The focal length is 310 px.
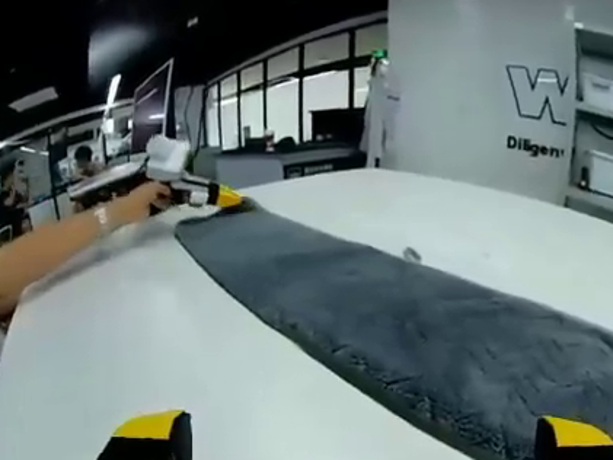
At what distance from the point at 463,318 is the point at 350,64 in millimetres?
4180

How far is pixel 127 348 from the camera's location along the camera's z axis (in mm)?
236

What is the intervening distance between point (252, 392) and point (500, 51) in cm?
285.0

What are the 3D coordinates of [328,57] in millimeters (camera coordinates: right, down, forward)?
(210, -2497, 3940)

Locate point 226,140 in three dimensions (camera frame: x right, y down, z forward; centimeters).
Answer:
(-178.0, -198.4, 643.4)

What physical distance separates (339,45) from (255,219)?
4.09 metres

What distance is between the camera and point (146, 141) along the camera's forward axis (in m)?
0.75

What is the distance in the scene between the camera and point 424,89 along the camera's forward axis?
244.9 cm

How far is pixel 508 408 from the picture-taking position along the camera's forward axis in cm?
13.4

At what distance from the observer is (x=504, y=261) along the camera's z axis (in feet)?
1.16

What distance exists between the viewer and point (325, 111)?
3825mm

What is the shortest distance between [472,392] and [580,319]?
0.16 meters

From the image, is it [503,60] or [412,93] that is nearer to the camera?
[503,60]

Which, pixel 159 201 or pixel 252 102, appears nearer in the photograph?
pixel 159 201

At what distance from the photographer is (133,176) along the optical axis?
2.040 feet

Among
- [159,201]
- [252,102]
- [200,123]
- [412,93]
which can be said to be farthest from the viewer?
[200,123]

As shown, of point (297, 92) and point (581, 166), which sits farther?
point (297, 92)

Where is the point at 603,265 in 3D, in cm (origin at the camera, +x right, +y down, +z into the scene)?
(46.9, 3.4, 32.1)

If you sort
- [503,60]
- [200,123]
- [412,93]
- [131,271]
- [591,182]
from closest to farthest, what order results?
1. [131,271]
2. [591,182]
3. [503,60]
4. [412,93]
5. [200,123]

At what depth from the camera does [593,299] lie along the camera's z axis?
241mm

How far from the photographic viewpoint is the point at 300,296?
28.9 centimetres

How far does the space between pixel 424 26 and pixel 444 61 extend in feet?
1.35

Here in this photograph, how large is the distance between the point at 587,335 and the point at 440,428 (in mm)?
177
